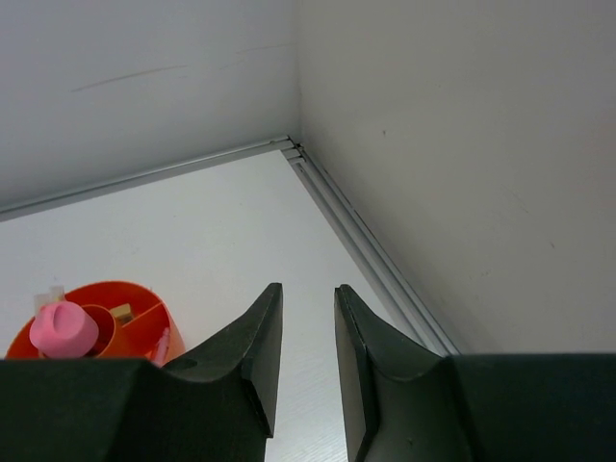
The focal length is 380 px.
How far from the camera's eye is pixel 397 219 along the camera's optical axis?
53.7 cm

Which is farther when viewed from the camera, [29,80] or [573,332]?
[29,80]

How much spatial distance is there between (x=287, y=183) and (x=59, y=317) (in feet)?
1.338

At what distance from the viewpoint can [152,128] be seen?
0.643 m

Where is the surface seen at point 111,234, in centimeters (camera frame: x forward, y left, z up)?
(55.9, 30.3, 0.2)

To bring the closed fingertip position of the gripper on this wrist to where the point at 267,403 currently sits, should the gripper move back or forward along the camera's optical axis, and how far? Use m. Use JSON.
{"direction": "back", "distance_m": 0.055}

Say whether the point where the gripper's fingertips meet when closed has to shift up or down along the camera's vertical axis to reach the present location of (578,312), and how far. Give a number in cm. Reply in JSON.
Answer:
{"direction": "down", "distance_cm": 4.4}

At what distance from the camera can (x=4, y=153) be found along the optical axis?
0.569 metres

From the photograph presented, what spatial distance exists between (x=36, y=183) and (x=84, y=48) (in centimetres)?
24.1

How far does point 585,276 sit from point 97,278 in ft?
1.816

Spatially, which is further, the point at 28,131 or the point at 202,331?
the point at 28,131

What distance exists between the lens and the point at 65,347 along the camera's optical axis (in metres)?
0.300

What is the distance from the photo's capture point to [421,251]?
1.665 ft

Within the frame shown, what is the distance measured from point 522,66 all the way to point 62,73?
1.916 feet

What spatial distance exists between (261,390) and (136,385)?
0.181 feet

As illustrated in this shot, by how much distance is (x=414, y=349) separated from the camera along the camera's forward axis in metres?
0.082

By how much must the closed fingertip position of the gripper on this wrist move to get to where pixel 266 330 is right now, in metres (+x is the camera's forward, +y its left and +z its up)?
(-0.053, 0.010, -0.002)

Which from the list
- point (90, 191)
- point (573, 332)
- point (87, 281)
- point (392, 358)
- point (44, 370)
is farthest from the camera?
point (90, 191)

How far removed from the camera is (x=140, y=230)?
1.854 ft

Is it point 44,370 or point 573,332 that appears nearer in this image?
point 44,370

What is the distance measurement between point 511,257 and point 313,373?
0.811 ft

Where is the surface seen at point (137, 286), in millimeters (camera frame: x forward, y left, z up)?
(397, 187, -53)

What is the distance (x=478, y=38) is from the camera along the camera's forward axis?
0.323 meters

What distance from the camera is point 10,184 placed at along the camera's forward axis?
602 mm

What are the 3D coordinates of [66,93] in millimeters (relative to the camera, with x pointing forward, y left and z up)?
(553, 367, 210)

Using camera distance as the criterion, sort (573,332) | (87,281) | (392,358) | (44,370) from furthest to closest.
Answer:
(87,281) → (573,332) → (392,358) → (44,370)

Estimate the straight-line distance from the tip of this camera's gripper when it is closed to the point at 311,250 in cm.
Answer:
40.2
